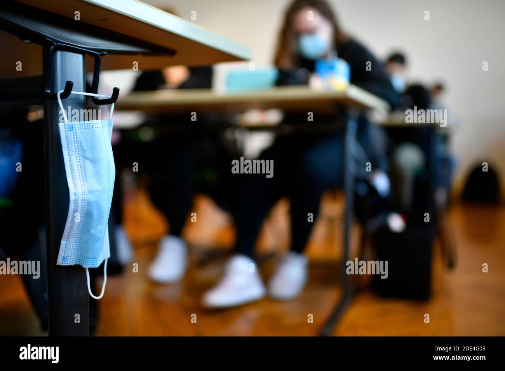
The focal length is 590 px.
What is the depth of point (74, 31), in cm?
151.0
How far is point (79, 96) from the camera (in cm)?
150.8
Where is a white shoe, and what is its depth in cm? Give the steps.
Location: (236, 285)
Endpoints: (207, 307), (257, 268)
Apparent span = sqrt((257 - 207)^2 + (307 - 268)^2) = 63 px
Real span ≈ 26.0 cm
Distance from the camera = focal length * real span / apparent span = 590 * 26.0 / 63 = 243.5 cm
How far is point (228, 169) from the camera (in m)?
3.081
